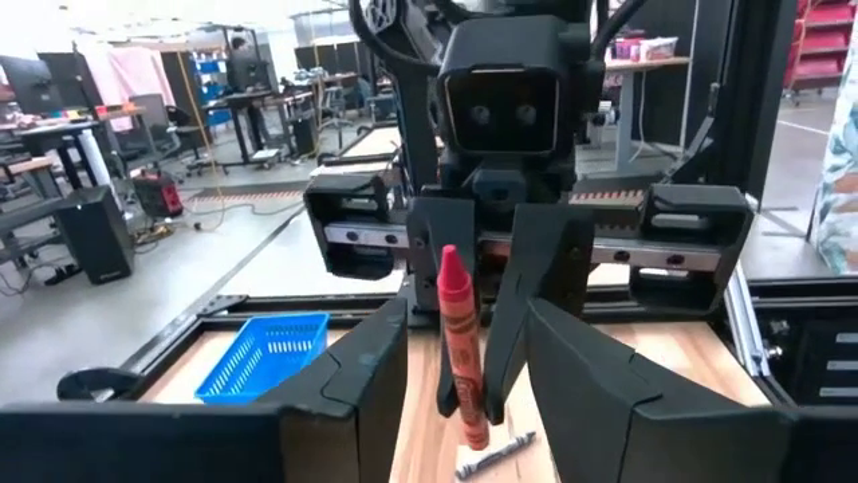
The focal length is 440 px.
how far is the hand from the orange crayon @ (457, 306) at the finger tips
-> 0.7 cm
